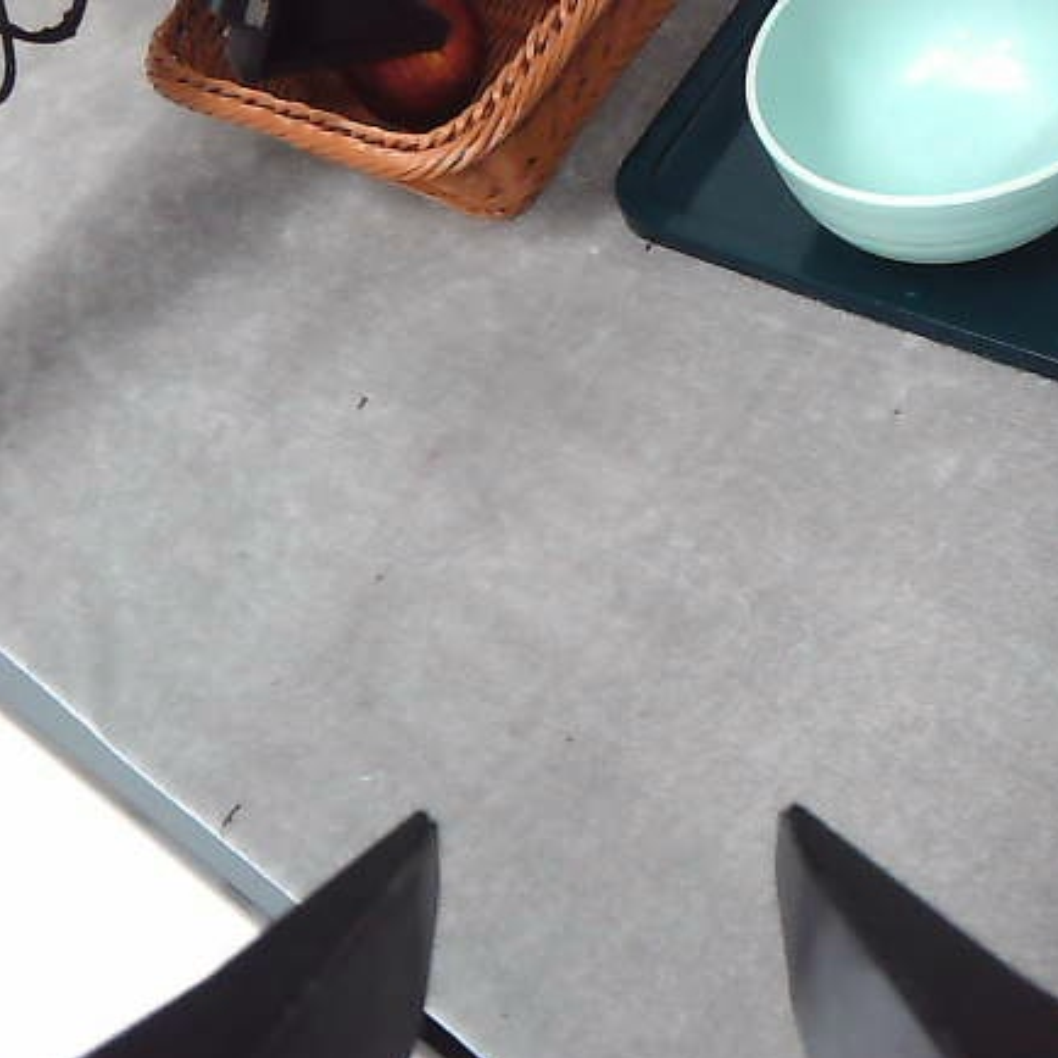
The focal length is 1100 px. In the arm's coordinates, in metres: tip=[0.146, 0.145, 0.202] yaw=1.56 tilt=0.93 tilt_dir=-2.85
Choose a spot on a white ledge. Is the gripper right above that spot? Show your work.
White ledge: at (1, 927)
Where the gripper would land: (870, 1033)
Gap right in the picture ~ -0.286 m
Gap up in the picture ~ 0.040 m
Picture right, in the arm's axes = (cos(yaw), sin(yaw)) = (cos(1.56), sin(1.56)) = (0.011, 1.000)
Picture up, in the arm's axes = (-sin(yaw), cos(yaw)) = (-1.000, 0.011)
Move = gap right * picture right + gap up * picture up = -0.286 * (0.011, 1.000) + 0.040 * (-1.000, 0.011) = (-0.043, -0.286) m
Goal = tip + move = (0.146, 0.145) + (-0.043, -0.286) = (0.103, -0.141) m
Length of the move = sqrt((-0.043)**2 + (-0.286)**2) = 0.289 m
Lined up (within 0.02 m)? 0.289 >= 0.02, so no
